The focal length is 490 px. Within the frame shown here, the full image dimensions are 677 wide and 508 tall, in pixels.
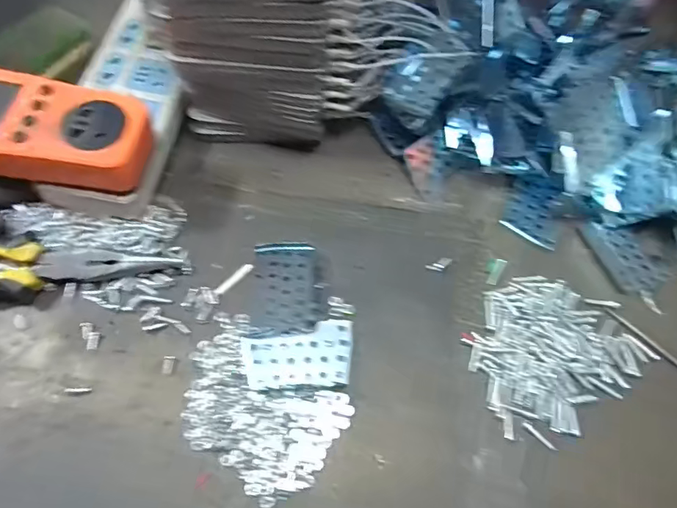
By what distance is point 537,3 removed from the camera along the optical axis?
0.451 m

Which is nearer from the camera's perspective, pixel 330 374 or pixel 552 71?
pixel 330 374

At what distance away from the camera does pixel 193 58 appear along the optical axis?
13.32 inches

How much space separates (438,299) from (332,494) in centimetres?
14.7

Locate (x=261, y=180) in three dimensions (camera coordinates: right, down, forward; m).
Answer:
(-0.063, -0.059, 0.395)

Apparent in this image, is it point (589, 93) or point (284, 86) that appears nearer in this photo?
point (284, 86)

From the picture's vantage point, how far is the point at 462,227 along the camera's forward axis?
380 millimetres

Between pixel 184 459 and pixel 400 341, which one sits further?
pixel 400 341

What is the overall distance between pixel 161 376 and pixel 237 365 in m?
0.050

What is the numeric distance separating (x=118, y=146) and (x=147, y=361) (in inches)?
5.64

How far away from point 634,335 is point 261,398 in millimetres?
266

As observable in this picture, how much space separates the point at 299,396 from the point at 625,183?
28.4 cm

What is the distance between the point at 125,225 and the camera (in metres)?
0.358

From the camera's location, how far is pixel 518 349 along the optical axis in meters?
0.334

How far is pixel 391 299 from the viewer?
1.152ft

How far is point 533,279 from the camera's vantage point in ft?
1.184

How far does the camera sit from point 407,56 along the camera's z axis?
0.359 meters

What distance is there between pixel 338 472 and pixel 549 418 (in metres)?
0.142

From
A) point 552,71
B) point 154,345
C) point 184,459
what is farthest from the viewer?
point 552,71

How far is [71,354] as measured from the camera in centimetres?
32.4

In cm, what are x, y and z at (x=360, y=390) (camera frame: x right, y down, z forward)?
(1.4, 9.0, 31.9)

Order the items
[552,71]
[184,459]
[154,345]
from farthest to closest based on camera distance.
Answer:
1. [552,71]
2. [154,345]
3. [184,459]

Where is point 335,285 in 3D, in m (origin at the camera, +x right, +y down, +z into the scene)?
(-0.002, 0.023, 0.352)
